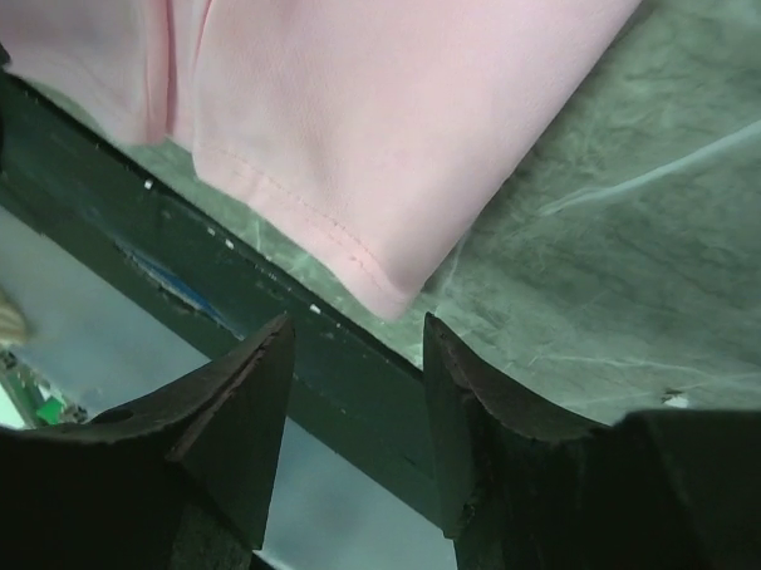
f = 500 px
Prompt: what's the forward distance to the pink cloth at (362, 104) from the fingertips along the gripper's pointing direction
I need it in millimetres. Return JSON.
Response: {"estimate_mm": 48}

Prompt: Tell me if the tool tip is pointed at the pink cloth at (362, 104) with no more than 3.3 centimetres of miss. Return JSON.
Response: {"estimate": false}

